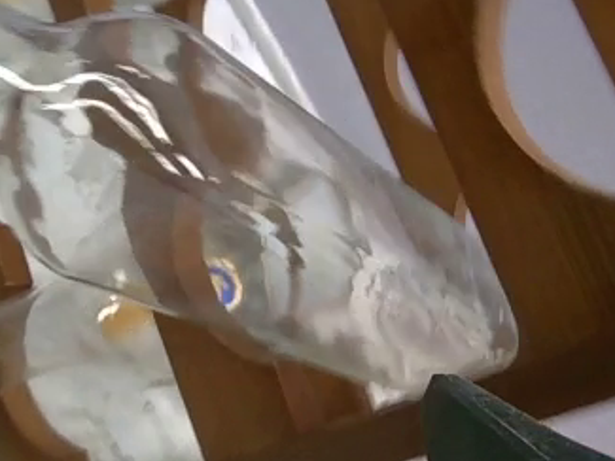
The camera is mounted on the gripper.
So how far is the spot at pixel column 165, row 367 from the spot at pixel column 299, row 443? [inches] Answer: About 7.4 inches
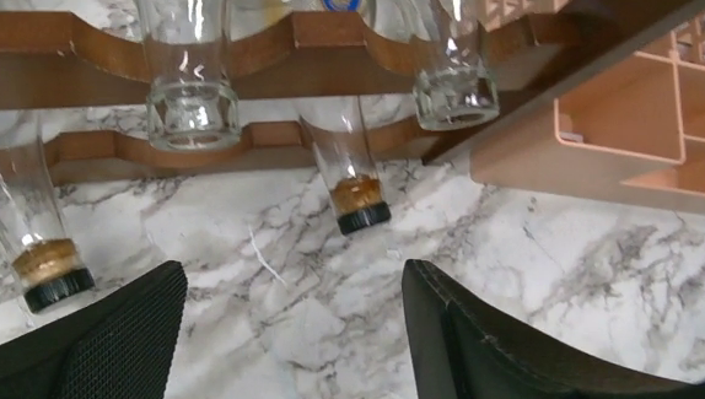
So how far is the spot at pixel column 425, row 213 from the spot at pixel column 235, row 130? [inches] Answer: About 7.8 inches
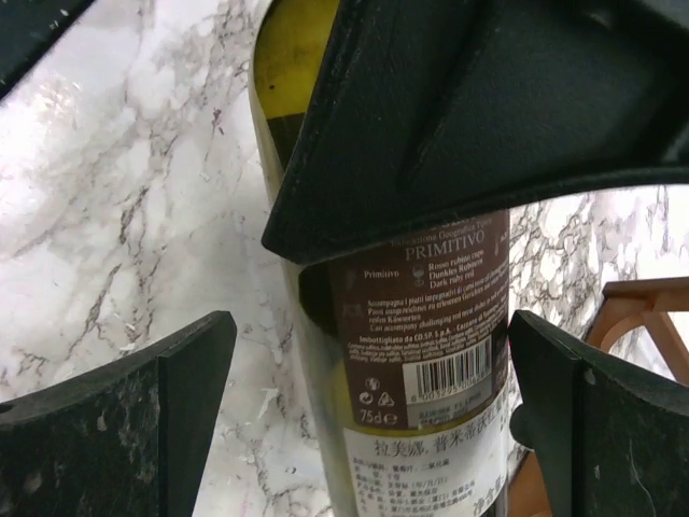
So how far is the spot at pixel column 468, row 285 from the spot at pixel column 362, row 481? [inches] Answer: About 3.0 inches
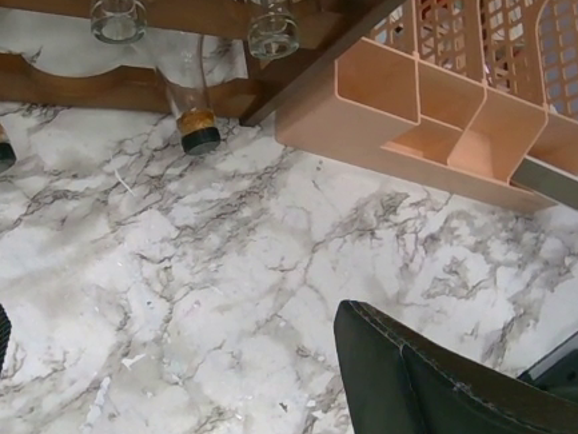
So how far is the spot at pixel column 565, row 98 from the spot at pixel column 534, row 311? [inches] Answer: About 9.0 inches
